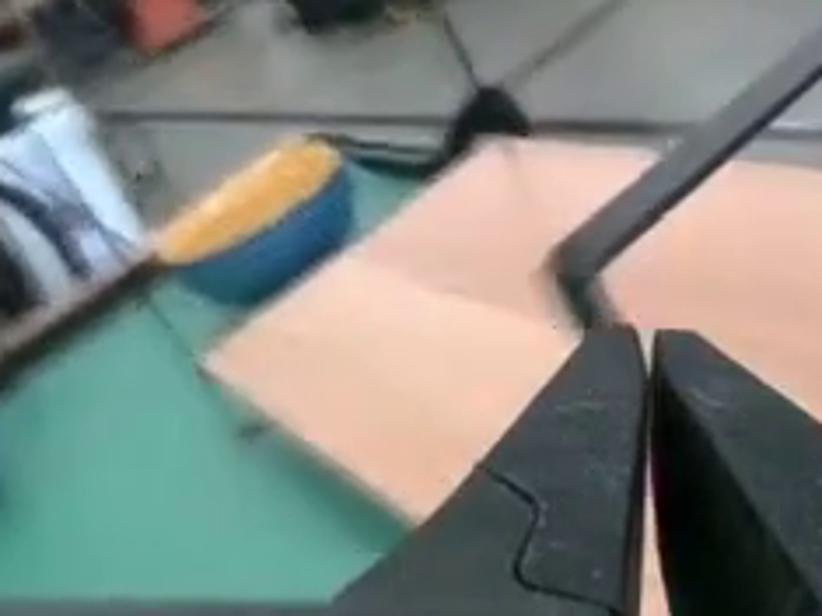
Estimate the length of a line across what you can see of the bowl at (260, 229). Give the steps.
True size ≈ 11.7 cm
Opposite edges: (187, 281), (344, 169)
Apparent size = √((344 - 187)² + (281 - 169)²) = 193 px
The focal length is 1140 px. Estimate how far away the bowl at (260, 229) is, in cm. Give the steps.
Distance from the camera = focal length · true size / apparent size = 1140 · 11.7 / 193 = 69.1 cm
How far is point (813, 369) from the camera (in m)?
0.35
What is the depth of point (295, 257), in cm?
67.2
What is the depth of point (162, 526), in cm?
52.2
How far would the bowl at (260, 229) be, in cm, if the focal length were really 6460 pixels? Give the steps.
Distance from the camera = focal length · true size / apparent size = 6460 · 11.7 / 193 = 391.6 cm
